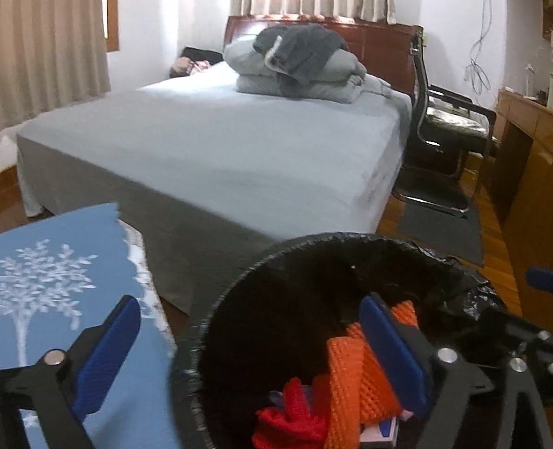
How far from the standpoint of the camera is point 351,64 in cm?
125.7

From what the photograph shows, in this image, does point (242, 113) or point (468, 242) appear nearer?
point (242, 113)

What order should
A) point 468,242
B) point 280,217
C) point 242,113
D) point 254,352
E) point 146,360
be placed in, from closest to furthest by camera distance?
point 146,360 < point 254,352 < point 280,217 < point 242,113 < point 468,242

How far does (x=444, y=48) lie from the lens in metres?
1.64

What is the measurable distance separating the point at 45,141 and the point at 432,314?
1.38 meters

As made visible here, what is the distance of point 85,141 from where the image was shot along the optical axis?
799 mm

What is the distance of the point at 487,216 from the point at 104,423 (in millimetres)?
1946

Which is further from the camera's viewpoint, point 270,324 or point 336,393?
point 270,324

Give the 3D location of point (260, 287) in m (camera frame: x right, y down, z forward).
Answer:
(-0.016, 0.066, 0.293)

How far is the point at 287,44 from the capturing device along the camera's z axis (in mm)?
1170

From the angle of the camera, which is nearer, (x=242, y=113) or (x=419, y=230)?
(x=242, y=113)

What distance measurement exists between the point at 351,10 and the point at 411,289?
7.457ft

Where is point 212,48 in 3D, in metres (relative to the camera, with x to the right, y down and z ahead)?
(-0.622, -1.793, 2.482)

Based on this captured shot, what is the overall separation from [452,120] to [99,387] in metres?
1.68

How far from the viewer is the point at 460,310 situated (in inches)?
10.47

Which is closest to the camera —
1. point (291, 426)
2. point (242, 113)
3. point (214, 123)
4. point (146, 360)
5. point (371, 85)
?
point (146, 360)

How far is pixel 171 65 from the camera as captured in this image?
2.45 m

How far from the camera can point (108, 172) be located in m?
0.67

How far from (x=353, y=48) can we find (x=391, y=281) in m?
2.18

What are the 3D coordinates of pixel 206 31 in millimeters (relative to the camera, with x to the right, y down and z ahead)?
(-675, -2001, 2415)

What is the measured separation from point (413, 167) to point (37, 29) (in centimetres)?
280.6

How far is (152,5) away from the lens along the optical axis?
75.37 inches

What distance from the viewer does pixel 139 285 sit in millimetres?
296
